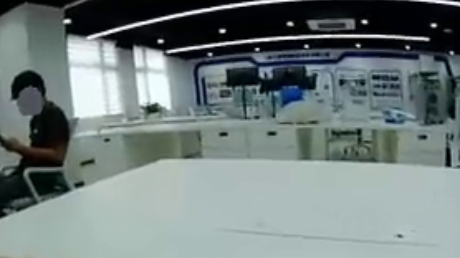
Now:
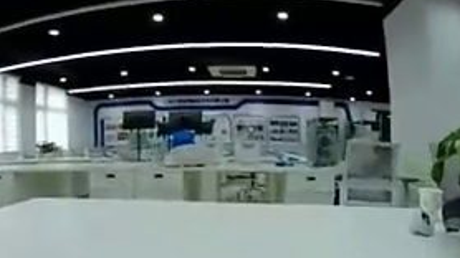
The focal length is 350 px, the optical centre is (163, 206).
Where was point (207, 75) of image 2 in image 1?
[306, 29]
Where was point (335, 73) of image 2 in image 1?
[433, 25]
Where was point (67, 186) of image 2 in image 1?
[177, 146]
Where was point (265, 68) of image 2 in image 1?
[364, 21]
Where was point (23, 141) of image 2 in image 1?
[127, 103]
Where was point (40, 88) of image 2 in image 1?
[138, 51]
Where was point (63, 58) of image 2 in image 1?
[159, 20]
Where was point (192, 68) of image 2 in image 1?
[291, 23]
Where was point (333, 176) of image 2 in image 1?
[444, 135]
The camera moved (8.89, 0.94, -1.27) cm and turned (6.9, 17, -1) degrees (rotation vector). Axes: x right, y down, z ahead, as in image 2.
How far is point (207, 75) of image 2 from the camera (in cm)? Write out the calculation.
In image 1: (306, 29)
Lens distortion: too large to triangulate
Depth by eye: about 548.7 cm
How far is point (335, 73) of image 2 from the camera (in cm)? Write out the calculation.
In image 1: (433, 25)
Lens distortion: too large to triangulate
Depth by eye: about 511.5 cm
